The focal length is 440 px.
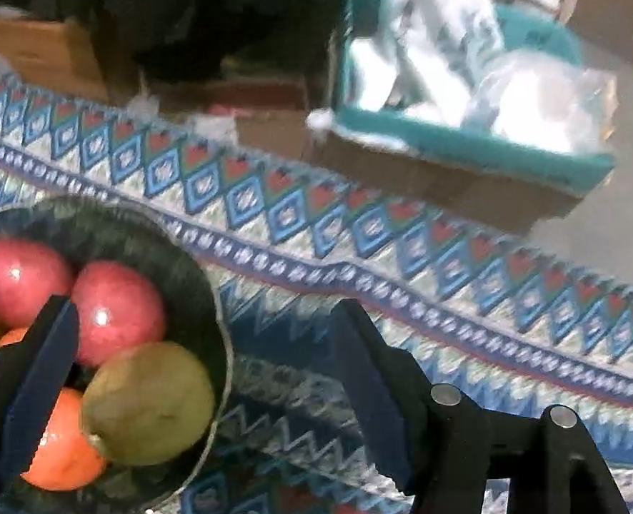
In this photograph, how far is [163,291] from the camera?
0.280 m

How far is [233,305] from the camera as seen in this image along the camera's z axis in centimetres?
30.6

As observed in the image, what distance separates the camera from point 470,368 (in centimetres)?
29.8

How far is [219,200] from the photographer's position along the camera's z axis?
33.2 cm

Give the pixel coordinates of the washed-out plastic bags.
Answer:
(535, 103)

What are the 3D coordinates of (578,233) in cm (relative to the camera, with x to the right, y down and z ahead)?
(58.5, -2.7, 84.8)

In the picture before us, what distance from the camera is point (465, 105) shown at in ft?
1.555

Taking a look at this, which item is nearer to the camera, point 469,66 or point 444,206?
point 469,66

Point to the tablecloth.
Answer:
[399,273]

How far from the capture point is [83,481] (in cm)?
20.6

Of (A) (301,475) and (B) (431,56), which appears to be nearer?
(A) (301,475)

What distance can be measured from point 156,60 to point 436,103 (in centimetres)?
55.0

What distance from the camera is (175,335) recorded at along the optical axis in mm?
267

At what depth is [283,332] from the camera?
0.962 ft

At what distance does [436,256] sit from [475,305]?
0.155ft

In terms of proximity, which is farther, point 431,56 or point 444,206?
point 444,206

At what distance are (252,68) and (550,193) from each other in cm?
56.3

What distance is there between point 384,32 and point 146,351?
42.8 cm

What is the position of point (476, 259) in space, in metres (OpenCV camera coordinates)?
(0.123, 0.005, 0.322)
